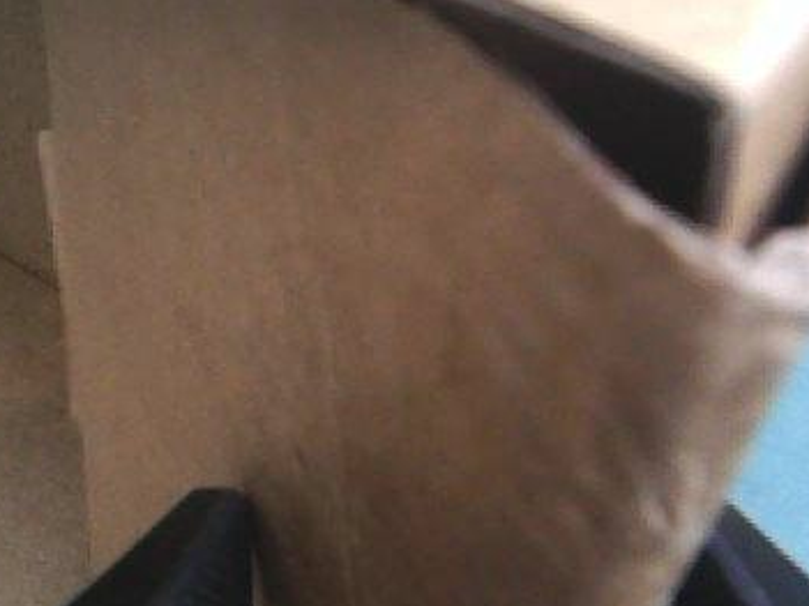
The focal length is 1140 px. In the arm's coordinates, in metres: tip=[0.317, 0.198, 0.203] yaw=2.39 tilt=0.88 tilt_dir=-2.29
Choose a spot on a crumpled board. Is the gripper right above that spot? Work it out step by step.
Crumpled board: pixel (448, 464)
Going straight down, the gripper lands at: (457, 573)
Error right in the picture ≈ 0.000 m
Error up in the picture ≈ 0.000 m
Picture right, in the arm's axes = (cos(yaw), sin(yaw)) = (cos(2.39), sin(2.39)) = (-0.731, 0.683)
Picture up, in the arm's axes = (-sin(yaw), cos(yaw)) = (-0.683, -0.731)
Move = error right * picture right + error up * picture up = 0.000 * (-0.731, 0.683) + 0.000 * (-0.683, -0.731) = (0.000, 0.000) m
New position = tip + move = (0.317, 0.198) + (0.000, 0.000) = (0.317, 0.198) m
Length of the move = sqrt(0.000^2 + 0.000^2) = 0.000 m
Lined up (within 0.02 m)? 0.000 < 0.02, so yes
